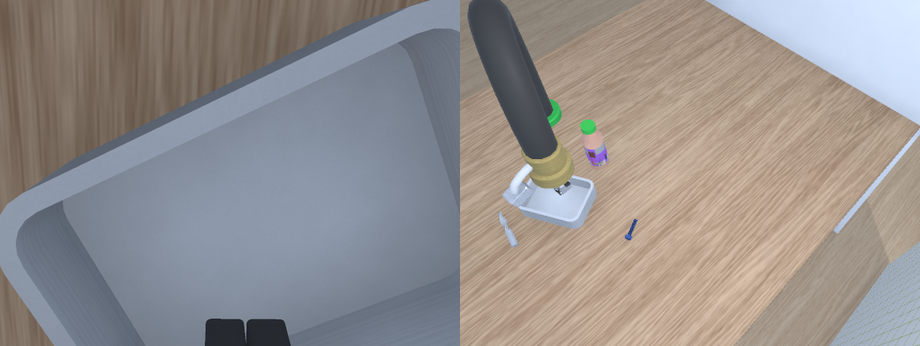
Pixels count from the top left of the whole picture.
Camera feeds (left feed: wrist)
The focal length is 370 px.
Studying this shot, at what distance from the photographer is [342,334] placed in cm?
13.8

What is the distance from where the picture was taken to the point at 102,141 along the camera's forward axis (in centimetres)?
12.6

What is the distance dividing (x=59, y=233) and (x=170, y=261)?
4.0cm

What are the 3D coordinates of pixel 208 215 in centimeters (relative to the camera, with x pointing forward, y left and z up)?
(13.2, 0.8, -1.5)

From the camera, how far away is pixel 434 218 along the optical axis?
136mm

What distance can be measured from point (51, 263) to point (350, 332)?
0.347ft

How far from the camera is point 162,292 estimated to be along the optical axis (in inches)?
5.52

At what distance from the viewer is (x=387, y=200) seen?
133 millimetres

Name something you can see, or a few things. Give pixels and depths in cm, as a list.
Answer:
- tray (293,201): 13.2 cm

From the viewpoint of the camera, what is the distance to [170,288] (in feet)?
0.458

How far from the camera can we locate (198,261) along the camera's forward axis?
5.39 inches

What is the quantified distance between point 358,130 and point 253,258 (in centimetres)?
5.8

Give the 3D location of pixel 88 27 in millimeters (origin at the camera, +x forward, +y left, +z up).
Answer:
(116, 45, 46)

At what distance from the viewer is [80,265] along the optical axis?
12.6 centimetres

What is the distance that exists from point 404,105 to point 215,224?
0.074 m
